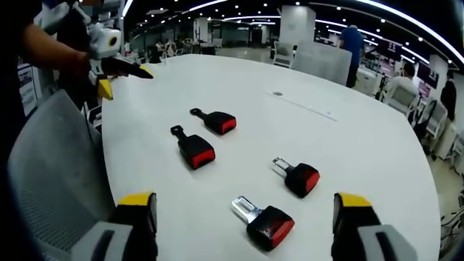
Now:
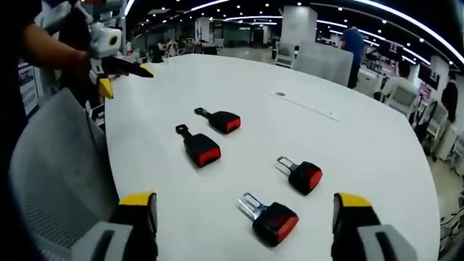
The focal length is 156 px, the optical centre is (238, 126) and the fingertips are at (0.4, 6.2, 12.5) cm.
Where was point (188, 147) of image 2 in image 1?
[182, 149]
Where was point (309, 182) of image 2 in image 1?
[306, 185]
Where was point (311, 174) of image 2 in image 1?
[308, 176]
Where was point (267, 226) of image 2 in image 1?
[261, 230]
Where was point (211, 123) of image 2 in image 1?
[207, 124]
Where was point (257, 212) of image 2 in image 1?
[251, 216]
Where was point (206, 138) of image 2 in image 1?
[200, 139]
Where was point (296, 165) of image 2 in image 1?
[293, 167]
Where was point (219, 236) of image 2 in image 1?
[212, 239]
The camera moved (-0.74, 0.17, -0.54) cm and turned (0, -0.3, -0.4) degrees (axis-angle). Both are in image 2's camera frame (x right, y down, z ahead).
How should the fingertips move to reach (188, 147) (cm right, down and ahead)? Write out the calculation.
In image 1: (182, 149)
Lens distortion: small
Corrected for the turn = (182, 149) rotated by (0, 0.3, 0.4) degrees = (183, 149)
Disparity in x = 183 − 188 = -5 px, too small to triangulate
Depth ≈ 27.5 cm
Right of the camera ≈ -9.3 cm
Down from the camera ≈ 3.8 cm
Offset = (right, down, depth) − fingertips = (-9.3, 3.8, 27.5) − (0.4, 6.2, 12.5) = (-9.7, -2.4, 15.0) cm
Is that point where the fingertips would close? no
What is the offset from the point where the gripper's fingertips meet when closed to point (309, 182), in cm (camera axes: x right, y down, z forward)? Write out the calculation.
In image 1: (306, 185)
Lens distortion: too large to triangulate
Depth ≈ 21.1 cm
Right of the camera ≈ 10.9 cm
Down from the camera ≈ 8.7 cm
Offset = (right, down, depth) − fingertips = (10.9, 8.7, 21.1) − (0.4, 6.2, 12.5) = (10.5, 2.5, 8.6) cm
Is that point where the fingertips would close? no
